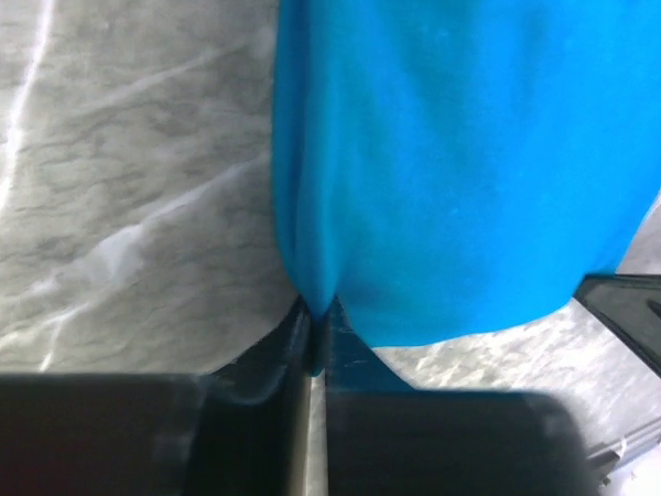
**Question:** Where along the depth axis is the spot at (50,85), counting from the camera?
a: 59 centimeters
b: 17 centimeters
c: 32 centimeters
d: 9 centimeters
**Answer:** d

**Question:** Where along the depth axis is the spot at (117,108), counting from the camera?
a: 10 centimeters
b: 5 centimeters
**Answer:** a

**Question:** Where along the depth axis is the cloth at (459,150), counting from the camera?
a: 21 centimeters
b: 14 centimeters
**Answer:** b

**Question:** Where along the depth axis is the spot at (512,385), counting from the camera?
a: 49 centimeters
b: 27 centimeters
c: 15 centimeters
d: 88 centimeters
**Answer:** b

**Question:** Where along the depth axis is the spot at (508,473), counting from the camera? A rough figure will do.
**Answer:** 3 centimeters

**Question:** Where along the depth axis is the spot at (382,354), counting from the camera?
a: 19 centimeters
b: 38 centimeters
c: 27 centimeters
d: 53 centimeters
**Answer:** a

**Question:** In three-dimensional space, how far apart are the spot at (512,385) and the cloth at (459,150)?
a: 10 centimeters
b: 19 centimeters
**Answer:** b

